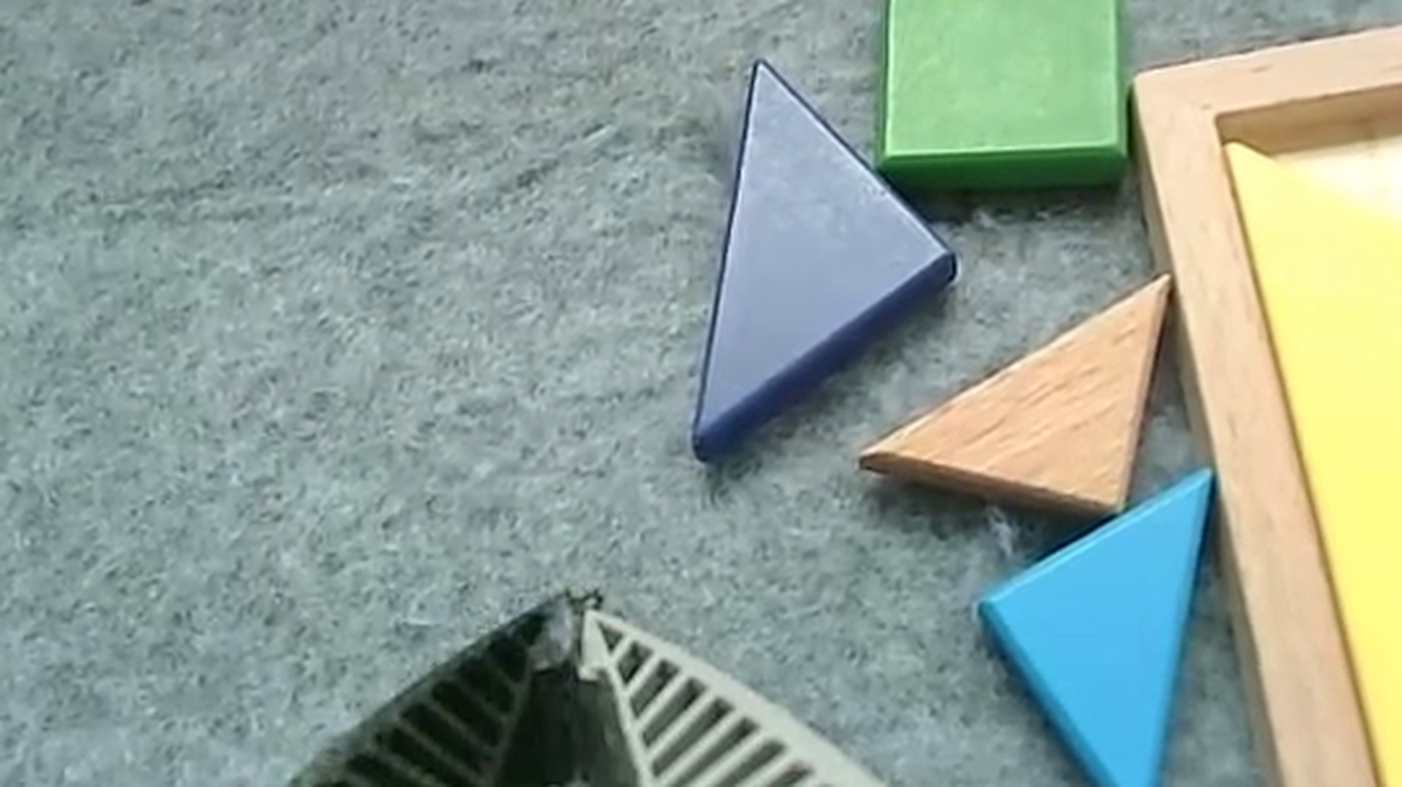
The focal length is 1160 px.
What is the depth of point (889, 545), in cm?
16.2
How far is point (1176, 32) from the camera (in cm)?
17.6
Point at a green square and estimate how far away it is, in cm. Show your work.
Location: (1005, 76)
Opposite edges: (883, 81), (1123, 72)
Size in the image = √((1123 − 883)² + (81 − 72)²) = 240 px
Physical size ≈ 3.3 cm
Distance = focal length × physical size / size in the image = 1160 × 3.3 / 240 = 15.9 cm
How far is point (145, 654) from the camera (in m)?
0.186
